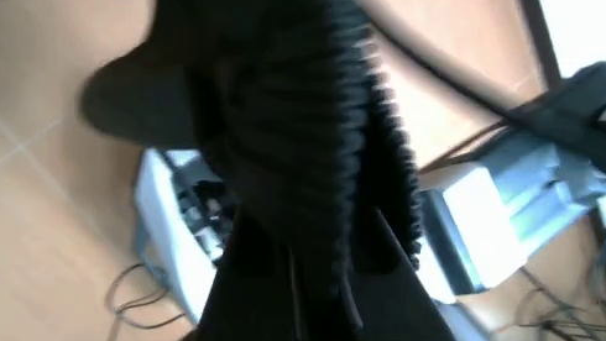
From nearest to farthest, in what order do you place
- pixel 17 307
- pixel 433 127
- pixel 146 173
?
pixel 146 173 → pixel 17 307 → pixel 433 127

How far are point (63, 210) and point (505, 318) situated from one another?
6.447ft

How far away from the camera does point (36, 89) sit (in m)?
0.98

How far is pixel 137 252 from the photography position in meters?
0.94

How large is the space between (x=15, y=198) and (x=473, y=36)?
1.56 meters

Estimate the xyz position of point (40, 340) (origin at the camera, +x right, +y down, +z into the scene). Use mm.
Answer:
(-757, 491, 1091)

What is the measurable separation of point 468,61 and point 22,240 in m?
1.55

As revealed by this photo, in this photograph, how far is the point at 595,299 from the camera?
2154 millimetres

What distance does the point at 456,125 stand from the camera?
1.54 meters

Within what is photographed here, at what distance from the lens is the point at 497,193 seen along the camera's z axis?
45.1cm

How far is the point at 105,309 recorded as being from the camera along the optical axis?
1147 millimetres

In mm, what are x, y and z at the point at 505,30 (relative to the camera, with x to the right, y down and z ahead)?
(741, -520, 1545)

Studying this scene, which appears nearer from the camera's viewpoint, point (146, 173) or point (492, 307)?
point (146, 173)

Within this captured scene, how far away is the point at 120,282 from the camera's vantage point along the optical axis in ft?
3.78

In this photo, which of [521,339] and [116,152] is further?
[521,339]

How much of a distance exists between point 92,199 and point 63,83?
32.2 cm

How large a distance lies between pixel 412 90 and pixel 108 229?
3.575 feet

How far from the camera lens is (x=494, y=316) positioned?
196.2 centimetres

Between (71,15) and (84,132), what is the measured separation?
302mm

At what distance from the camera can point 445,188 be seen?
0.42 m

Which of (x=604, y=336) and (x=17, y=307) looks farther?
(x=604, y=336)

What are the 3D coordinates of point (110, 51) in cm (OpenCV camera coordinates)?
(-51.1, -31.8, 102.8)

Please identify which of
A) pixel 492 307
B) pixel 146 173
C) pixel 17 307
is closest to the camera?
pixel 146 173
